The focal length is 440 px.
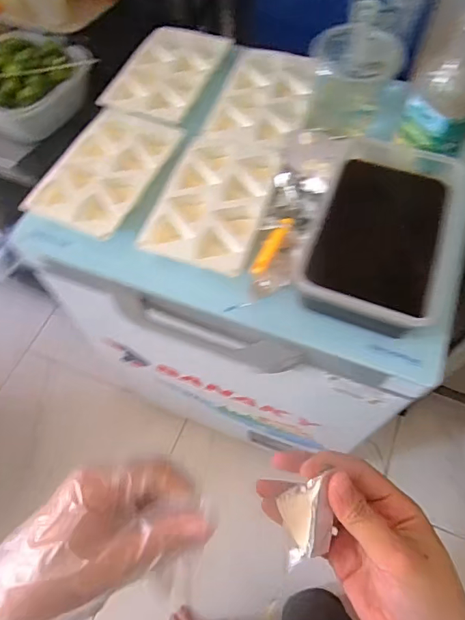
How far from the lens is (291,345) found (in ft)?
1.823

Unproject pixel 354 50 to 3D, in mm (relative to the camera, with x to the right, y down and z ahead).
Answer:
(174, -369, 624)

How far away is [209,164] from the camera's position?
65.1 cm

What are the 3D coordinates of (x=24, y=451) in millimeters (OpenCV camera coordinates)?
(-613, 416, 1292)

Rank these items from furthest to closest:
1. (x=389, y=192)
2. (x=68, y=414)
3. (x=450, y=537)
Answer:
1. (x=68, y=414)
2. (x=450, y=537)
3. (x=389, y=192)

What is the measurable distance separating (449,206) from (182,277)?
0.353m

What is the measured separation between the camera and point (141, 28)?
0.909 metres

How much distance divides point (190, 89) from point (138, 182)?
0.202 m

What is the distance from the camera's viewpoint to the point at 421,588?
0.229 m

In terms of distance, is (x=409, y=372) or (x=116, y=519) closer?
(x=116, y=519)

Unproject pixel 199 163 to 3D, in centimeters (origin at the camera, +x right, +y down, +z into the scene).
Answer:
(-5.0, -21.8, 65.0)

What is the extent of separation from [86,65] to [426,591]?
0.854 m

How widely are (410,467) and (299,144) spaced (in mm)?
983

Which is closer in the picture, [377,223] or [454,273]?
[454,273]

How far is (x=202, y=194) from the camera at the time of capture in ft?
2.041

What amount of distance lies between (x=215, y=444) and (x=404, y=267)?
0.790m

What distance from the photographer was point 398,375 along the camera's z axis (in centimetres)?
53.3

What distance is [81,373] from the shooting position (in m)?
1.375

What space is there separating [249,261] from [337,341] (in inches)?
5.98

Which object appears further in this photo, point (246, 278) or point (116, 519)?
point (246, 278)

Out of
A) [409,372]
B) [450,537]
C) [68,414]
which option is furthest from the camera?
[68,414]

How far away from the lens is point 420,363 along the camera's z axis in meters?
0.530

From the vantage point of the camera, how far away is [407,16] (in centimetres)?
64.4
